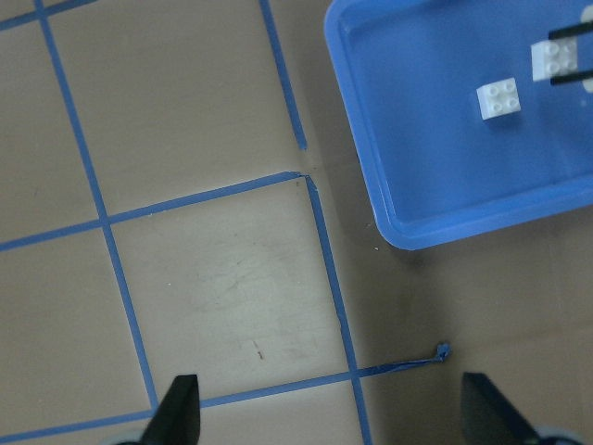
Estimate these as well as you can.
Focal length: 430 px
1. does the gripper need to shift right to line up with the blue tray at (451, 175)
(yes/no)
yes
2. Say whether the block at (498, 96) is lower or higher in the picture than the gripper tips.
In the picture, the block at (498, 96) appears higher than the gripper tips.
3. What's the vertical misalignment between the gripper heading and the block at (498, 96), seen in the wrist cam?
In the end effector frame, the vertical misalignment between the approach axis and the block at (498, 96) is 6.2 in up.
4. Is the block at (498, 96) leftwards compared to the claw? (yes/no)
no
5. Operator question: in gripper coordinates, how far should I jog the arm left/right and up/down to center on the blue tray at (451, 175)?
Aligning the claw with the blue tray at (451, 175) in the gripper's frame takes 6.1 in right and 3.0 in up.
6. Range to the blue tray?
Relative to the camera, the blue tray sits at a depth of 18.4 in.
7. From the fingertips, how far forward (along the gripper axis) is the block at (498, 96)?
The along-axis distance from the fingertips to the block at (498, 96) works out to 11.7 in.
